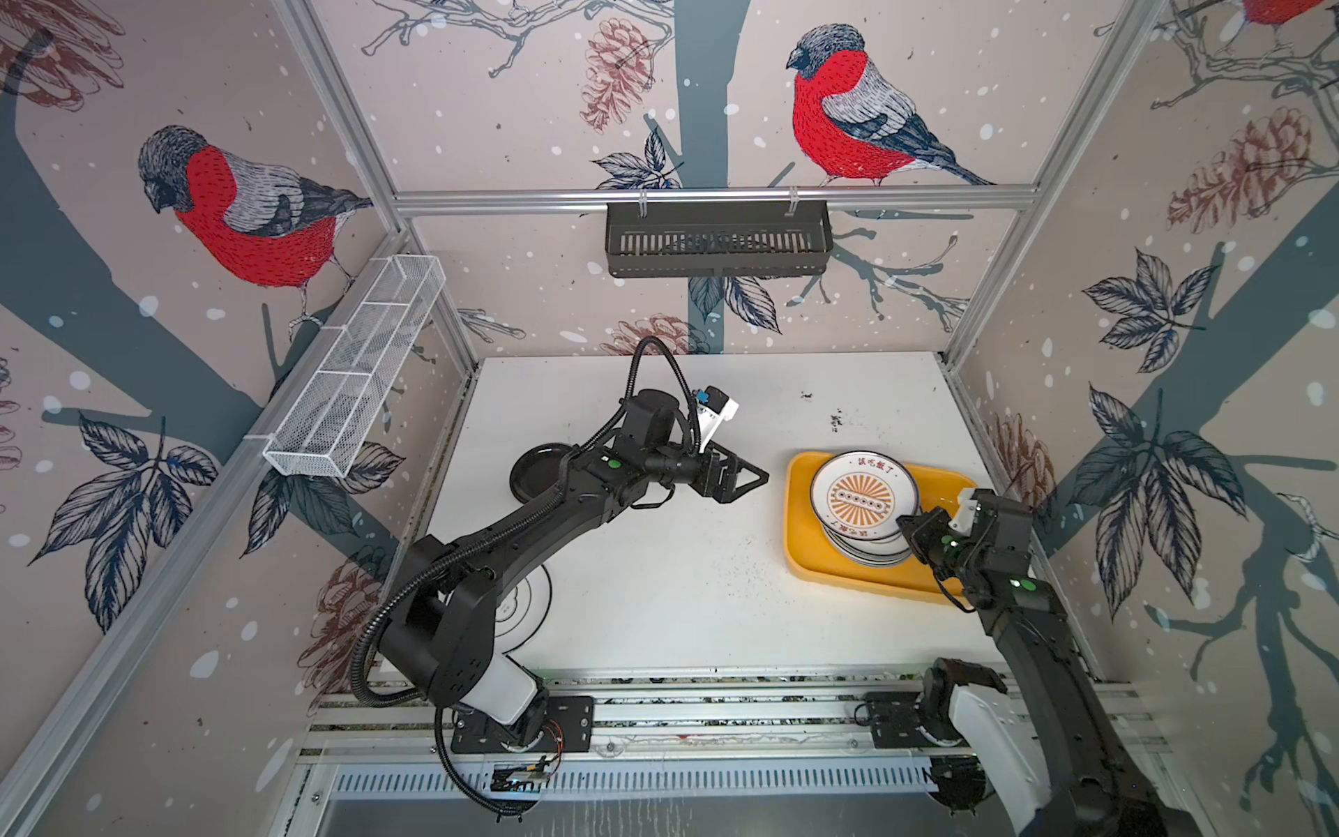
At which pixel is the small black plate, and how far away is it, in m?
(527, 467), 1.020 m
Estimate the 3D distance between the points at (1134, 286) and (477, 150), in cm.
107.2
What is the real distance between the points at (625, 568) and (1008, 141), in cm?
101.1
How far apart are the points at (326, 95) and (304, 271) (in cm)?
28.2
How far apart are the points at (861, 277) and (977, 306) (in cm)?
27.6
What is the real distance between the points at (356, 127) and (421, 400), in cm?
55.9
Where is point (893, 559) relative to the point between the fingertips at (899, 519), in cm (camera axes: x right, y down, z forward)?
-0.2, 7.1, 1.7
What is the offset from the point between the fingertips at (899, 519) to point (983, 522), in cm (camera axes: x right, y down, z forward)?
2.6, -4.1, -19.4
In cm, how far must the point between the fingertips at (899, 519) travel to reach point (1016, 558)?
22.6
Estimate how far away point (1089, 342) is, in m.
0.814
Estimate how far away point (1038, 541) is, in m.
0.979
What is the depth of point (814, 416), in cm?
113.0
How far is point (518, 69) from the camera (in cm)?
80.8
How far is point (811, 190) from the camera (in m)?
0.923
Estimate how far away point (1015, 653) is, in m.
0.538
